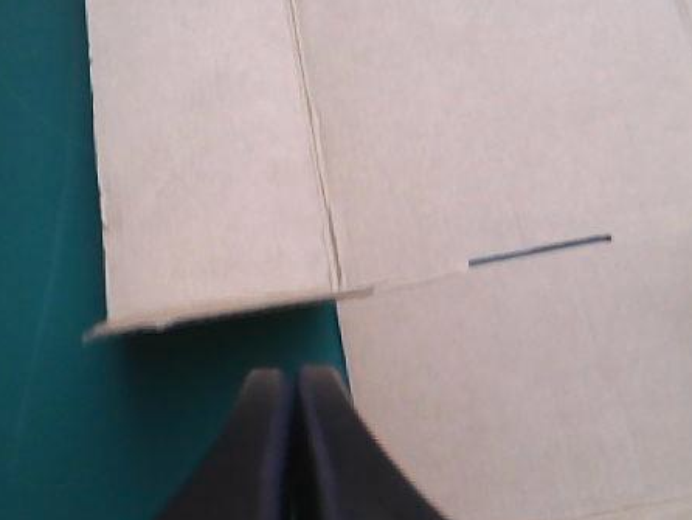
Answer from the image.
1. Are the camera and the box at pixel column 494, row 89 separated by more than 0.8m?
no
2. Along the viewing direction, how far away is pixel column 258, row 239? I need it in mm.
345mm
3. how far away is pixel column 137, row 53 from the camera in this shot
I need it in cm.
37.7cm
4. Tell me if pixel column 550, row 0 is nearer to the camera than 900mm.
yes
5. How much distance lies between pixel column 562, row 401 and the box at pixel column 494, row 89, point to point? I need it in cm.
14.2cm
